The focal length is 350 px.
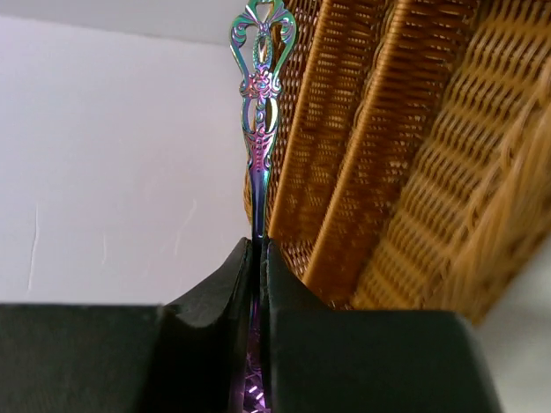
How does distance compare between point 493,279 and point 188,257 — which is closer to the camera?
point 493,279

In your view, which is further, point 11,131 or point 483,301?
point 11,131

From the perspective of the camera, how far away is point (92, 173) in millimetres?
461

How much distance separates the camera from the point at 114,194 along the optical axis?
0.466 metres

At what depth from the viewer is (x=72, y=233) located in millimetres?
440

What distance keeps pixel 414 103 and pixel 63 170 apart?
435 mm

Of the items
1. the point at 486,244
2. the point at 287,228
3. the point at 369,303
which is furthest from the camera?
the point at 287,228

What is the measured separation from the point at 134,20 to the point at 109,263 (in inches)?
13.61

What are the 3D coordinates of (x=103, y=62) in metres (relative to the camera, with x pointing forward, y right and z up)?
(0.493, -0.247, 0.207)

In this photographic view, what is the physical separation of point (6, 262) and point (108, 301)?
126mm

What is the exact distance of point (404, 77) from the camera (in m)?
0.198

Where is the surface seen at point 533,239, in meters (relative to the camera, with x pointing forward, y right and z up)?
(0.163, 0.123, -0.016)

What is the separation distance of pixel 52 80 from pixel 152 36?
0.518 ft

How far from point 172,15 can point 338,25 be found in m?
0.338

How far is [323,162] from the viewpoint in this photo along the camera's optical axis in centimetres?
32.3

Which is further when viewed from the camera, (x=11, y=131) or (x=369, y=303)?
(x=11, y=131)

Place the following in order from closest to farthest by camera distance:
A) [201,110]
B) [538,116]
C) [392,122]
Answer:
[538,116], [392,122], [201,110]

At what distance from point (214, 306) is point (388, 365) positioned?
0.054 meters

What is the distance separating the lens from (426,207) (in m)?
0.230

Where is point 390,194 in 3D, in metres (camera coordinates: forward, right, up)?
(0.251, 0.083, 0.009)

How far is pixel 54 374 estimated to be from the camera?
30mm

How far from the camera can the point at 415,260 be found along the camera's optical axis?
9.44 inches

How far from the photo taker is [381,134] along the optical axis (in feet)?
0.713
